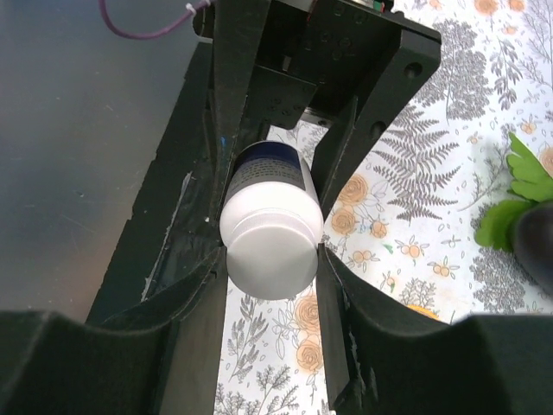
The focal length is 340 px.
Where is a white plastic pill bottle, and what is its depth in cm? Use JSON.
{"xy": [271, 224], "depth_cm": 13.5}
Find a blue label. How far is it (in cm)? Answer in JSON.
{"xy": [273, 150], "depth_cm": 18.6}
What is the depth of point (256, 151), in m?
0.186
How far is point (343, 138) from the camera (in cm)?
17.6
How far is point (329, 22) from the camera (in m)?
0.152
